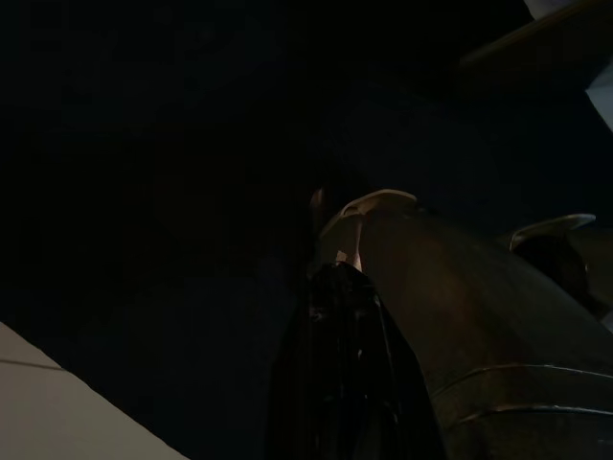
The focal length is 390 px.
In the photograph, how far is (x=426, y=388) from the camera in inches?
2.81

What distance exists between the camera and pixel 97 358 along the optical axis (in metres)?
0.584

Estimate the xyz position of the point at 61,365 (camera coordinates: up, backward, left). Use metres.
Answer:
(-0.208, -0.577, 0.363)

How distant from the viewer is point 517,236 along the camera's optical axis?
376mm

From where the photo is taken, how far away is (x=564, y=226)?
36.0 cm

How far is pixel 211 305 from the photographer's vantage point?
60.2 centimetres

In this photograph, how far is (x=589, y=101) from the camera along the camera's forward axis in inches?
29.71

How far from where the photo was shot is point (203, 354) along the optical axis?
0.610 meters

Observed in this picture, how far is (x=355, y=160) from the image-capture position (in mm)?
631

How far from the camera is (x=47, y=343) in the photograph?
0.570 meters
